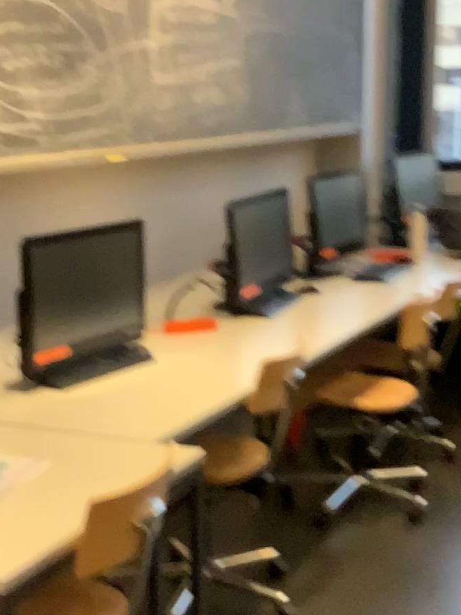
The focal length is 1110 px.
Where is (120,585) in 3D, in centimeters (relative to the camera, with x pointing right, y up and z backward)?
(-24, -62, -244)

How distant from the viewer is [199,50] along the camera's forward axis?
4286mm

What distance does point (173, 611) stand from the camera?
266 centimetres

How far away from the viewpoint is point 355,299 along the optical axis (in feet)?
14.6

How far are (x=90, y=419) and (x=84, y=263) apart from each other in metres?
0.75

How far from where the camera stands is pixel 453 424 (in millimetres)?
5010

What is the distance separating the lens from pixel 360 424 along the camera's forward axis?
178 inches

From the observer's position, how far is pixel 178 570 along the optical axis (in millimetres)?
2667

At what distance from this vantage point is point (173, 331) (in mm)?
3723

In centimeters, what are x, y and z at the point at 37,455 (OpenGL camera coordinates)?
(-43, -33, -243)

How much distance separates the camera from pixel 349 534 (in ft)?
12.8

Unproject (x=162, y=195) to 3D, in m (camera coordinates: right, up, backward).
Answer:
(-0.28, 0.45, -4.57)

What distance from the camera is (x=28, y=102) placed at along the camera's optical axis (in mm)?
3275
